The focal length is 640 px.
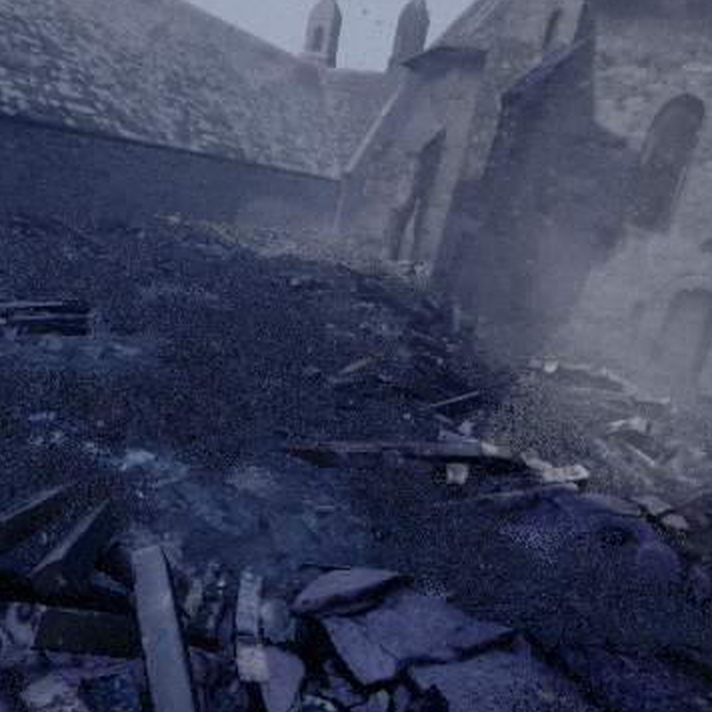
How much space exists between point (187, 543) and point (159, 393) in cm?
224

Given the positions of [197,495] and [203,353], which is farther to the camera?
[203,353]

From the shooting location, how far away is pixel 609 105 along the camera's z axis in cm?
1423

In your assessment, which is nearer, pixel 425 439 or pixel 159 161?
pixel 425 439

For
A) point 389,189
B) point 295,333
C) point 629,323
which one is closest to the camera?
point 295,333

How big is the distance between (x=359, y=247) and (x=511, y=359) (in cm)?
1538

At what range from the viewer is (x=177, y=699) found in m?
2.70

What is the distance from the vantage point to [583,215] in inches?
577

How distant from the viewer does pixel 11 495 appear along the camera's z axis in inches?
158

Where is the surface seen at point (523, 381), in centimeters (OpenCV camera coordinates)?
(242, 41, 987)

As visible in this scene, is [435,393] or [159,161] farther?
[159,161]

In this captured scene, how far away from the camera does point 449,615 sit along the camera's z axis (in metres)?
4.07

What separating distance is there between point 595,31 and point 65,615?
15080mm

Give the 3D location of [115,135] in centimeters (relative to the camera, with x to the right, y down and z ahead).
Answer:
(-735, -662, 1916)

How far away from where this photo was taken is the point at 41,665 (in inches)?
102

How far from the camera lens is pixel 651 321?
14407 mm

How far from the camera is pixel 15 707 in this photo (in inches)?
100.0

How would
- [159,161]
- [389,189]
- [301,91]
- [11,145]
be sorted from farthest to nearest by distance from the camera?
[301,91], [389,189], [159,161], [11,145]

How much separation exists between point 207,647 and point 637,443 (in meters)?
6.80

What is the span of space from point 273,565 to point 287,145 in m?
28.2

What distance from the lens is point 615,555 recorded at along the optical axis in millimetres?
5093

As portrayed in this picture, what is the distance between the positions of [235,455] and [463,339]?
6795 millimetres

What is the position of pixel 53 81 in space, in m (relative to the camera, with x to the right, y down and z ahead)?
(-8.75, -7.83, 18.11)
